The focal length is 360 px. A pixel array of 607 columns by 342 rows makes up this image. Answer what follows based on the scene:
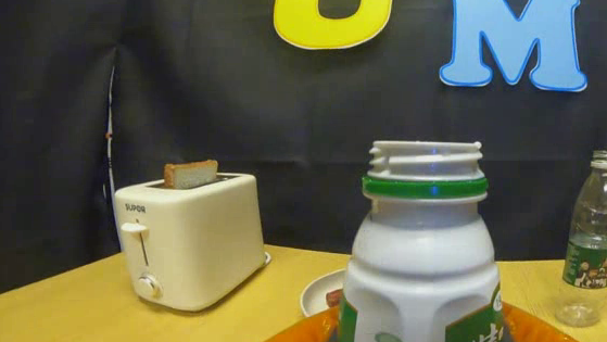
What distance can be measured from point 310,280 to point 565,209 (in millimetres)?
569

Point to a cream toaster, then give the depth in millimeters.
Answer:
[188,240], 371 millimeters

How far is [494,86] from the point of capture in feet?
2.118

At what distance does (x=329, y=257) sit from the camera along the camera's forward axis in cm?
58.9

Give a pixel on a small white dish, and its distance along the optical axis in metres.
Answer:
(321, 292), 0.395 metres

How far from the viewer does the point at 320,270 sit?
521 mm

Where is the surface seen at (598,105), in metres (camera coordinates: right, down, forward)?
(0.625, -0.169, 0.564)

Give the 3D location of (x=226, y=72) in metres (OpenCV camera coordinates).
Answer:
(-0.196, -0.258, 0.807)

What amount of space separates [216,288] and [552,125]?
0.713 metres

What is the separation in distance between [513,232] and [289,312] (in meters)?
0.540

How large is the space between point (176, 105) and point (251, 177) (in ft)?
1.430

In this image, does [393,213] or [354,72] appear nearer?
[393,213]

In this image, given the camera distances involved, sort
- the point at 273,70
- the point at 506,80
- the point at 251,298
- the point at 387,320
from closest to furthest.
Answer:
1. the point at 387,320
2. the point at 251,298
3. the point at 506,80
4. the point at 273,70

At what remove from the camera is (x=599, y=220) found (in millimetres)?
229

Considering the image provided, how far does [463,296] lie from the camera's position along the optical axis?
84 millimetres

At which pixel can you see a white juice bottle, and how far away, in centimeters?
(419,305), 8.5 centimeters

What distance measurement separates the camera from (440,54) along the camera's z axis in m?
0.676

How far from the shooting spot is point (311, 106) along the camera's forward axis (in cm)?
76.1

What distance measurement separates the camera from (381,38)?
0.711m

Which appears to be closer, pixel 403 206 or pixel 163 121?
pixel 403 206

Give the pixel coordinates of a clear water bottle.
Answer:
(593, 241)
